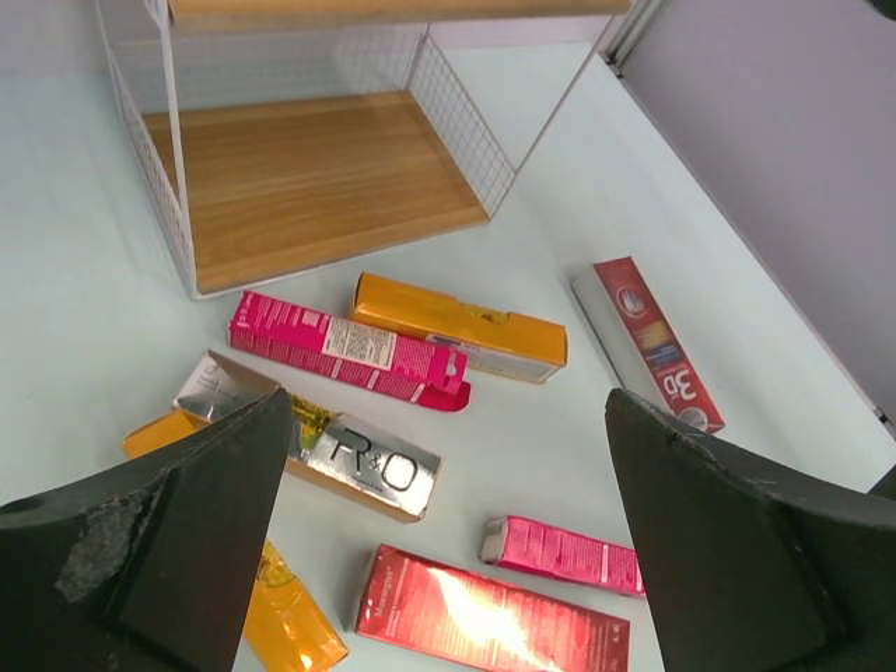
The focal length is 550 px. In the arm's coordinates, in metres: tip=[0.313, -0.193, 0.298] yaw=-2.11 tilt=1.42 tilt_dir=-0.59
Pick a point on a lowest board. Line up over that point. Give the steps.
Lowest board: pixel (308, 182)
Where the gripper would land: (321, 562)
Offset right in the image ~ -0.053 m
Offset up in the image ~ 0.328 m
Image right, in the arm's axes = (cos(yaw), sin(yaw)) = (cos(-2.11), sin(-2.11)) = (-0.513, -0.858)
Image up, in the arm's axes = (-sin(yaw), cos(yaw)) = (0.858, -0.513)
Move = offset right * image right + offset up * image up = -0.053 * (-0.513, -0.858) + 0.328 * (0.858, -0.513) = (0.309, -0.123) m
Target = tip + move = (0.313, -0.193) + (0.309, -0.123) = (0.622, -0.316) m
Length of the move = sqrt(0.309**2 + (-0.123)**2) = 0.333 m
Already lined up (within 0.02 m)? 0.333 >= 0.02, so no
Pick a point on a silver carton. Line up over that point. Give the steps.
Silver carton: pixel (329, 451)
Where the gripper would land: (321, 562)
Offset right in the image ~ -0.007 m
Offset up in the image ~ 0.066 m
Image right, in the arm's axes = (cos(yaw), sin(yaw)) = (cos(-2.11), sin(-2.11)) = (-0.513, -0.858)
Image up, in the arm's axes = (-sin(yaw), cos(yaw)) = (0.858, -0.513)
Move = offset right * image right + offset up * image up = -0.007 * (-0.513, -0.858) + 0.066 * (0.858, -0.513) = (0.060, -0.028) m
Target = tip + move = (0.313, -0.193) + (0.060, -0.028) = (0.373, -0.221) m
Length of the move = sqrt(0.060**2 + (-0.028)**2) = 0.066 m
Already lined up (within 0.02 m)? 0.066 >= 0.02, so no
